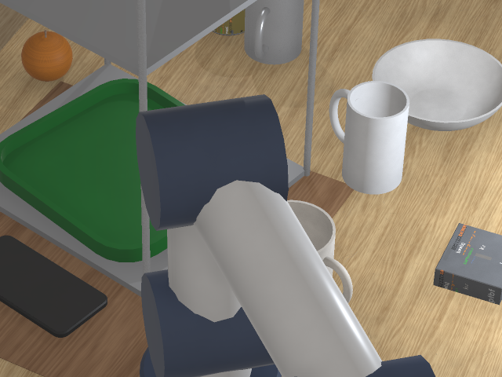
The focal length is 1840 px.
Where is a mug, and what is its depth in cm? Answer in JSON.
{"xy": [372, 135], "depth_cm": 205.3}
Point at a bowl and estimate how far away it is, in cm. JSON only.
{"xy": [444, 82], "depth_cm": 226.5}
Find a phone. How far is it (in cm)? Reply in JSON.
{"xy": [45, 290], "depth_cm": 196.5}
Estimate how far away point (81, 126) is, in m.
2.17
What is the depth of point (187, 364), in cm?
175.7
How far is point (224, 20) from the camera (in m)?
1.85
